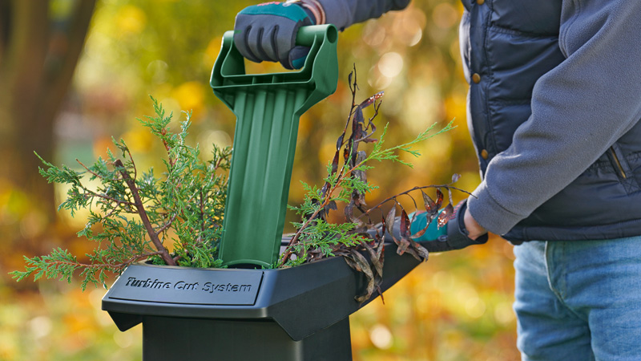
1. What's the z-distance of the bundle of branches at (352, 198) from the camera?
about 127 centimetres
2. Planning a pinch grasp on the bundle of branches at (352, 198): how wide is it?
about 20 centimetres
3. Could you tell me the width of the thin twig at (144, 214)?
about 1 centimetre
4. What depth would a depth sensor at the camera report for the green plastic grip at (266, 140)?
about 126 centimetres
